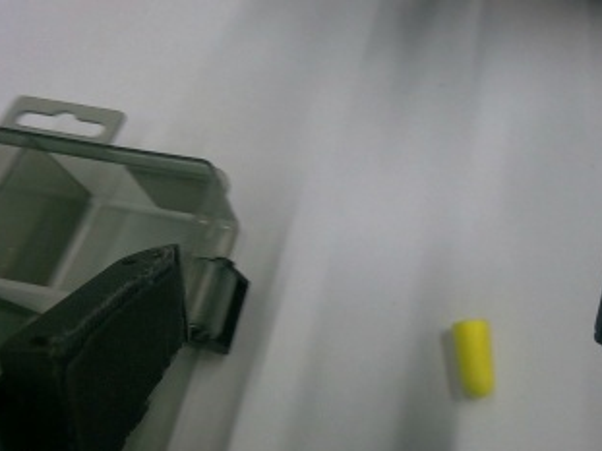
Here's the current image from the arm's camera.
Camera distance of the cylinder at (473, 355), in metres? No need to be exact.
0.14 metres

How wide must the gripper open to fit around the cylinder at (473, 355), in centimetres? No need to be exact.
1 centimetre

